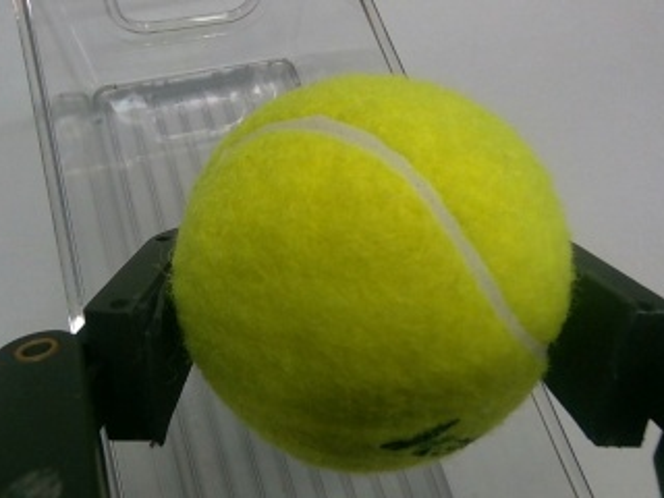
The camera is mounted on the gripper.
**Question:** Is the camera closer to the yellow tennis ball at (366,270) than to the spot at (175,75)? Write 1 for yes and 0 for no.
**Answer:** 1

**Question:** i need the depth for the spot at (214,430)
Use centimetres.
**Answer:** 16.9 centimetres

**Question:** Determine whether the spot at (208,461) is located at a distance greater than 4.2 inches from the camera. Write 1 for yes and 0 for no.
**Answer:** 1

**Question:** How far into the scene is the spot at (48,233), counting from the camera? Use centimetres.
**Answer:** 18.0 centimetres

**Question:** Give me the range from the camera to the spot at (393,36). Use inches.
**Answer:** 9.5 inches

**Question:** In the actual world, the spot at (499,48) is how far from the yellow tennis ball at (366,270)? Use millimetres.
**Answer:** 249 millimetres

